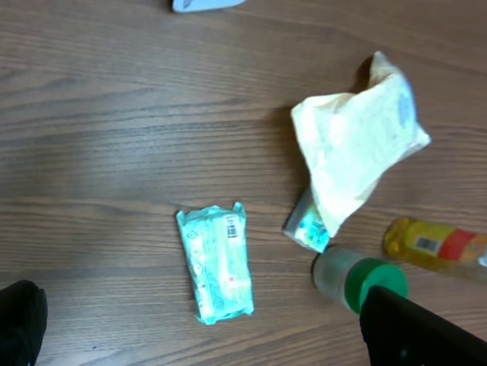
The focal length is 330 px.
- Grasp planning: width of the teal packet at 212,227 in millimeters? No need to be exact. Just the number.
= 67
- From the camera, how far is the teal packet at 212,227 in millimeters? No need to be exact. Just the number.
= 356
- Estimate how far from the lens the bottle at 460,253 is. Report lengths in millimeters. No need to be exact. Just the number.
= 369
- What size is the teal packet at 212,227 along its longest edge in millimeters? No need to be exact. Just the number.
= 124
